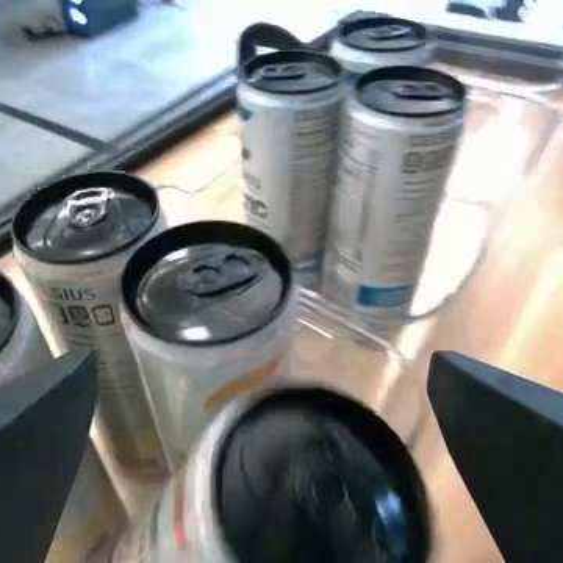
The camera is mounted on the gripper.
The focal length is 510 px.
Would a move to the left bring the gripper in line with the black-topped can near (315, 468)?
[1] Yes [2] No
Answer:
2
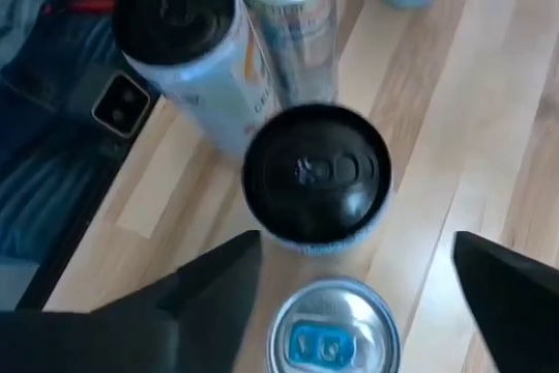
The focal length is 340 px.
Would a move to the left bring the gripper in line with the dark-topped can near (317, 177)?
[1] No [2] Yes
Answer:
2
